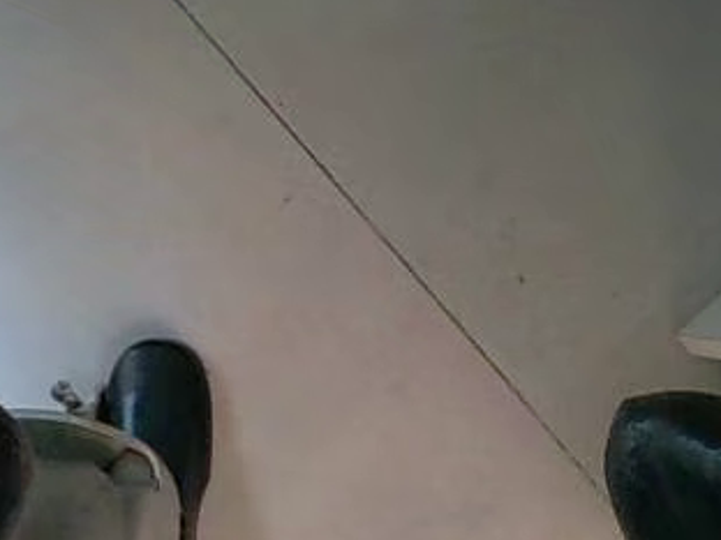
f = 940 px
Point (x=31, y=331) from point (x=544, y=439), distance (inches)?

I get 13.8 in.

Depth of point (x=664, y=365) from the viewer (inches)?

Its depth is about 25.2 in.

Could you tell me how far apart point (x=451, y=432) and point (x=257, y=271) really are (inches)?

About 6.6 in, straight-line.

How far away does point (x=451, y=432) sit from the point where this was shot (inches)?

I'd estimate 24.7 in.

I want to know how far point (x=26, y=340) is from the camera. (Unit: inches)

It's 23.5 in away.

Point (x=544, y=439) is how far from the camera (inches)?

Approximately 24.9 in.

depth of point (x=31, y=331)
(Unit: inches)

About 23.5 in.

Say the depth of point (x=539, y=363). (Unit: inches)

It's about 24.9 in away.

